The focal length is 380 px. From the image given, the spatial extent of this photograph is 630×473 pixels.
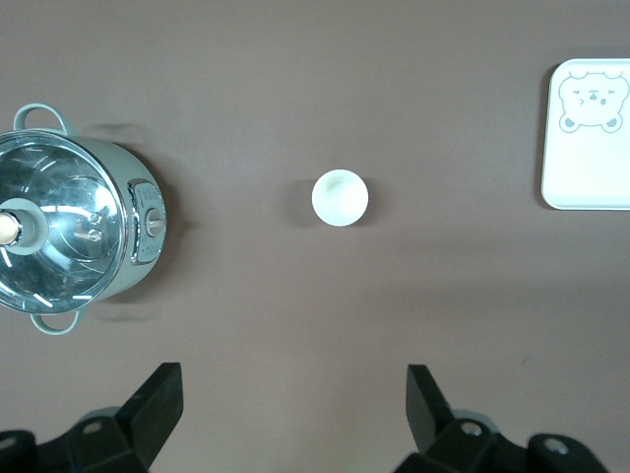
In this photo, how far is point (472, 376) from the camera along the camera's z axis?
0.631 meters

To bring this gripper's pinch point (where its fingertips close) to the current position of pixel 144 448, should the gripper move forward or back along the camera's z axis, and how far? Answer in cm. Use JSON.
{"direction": "back", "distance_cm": 4.3}

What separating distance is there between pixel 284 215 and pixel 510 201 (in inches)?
13.99

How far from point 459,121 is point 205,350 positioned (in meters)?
0.553

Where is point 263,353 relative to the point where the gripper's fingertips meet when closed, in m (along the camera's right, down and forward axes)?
(-0.082, 0.127, 0.477)

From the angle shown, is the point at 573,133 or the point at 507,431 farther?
the point at 507,431

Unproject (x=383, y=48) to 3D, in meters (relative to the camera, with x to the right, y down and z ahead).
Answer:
(0.099, -0.291, 0.575)

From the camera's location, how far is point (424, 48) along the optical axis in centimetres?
57.3

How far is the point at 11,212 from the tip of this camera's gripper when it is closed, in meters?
0.458

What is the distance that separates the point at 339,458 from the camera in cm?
65.9

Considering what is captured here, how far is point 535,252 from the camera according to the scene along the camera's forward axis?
0.602 meters

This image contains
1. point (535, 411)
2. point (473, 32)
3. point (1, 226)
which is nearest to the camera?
point (1, 226)

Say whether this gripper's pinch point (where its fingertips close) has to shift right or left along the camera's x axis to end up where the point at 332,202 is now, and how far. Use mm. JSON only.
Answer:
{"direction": "right", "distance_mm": 30}

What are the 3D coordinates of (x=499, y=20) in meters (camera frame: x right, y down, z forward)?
(0.270, -0.329, 0.564)

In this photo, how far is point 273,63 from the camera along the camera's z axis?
0.585m

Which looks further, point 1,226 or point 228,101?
point 228,101

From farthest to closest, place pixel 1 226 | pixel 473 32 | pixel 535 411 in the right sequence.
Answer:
pixel 535 411 → pixel 473 32 → pixel 1 226

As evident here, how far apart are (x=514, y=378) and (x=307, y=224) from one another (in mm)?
428

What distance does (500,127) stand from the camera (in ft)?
1.908

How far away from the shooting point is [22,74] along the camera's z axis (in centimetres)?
60.2

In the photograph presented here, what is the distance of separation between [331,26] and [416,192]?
0.285 m

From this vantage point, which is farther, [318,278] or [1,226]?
[318,278]

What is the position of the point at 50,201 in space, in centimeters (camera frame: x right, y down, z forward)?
(-39.1, -5.7, 55.3)

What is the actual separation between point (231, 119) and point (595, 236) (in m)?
0.601

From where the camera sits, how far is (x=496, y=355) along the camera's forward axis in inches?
24.61

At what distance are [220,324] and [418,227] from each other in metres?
0.363

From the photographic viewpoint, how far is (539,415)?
0.634 meters
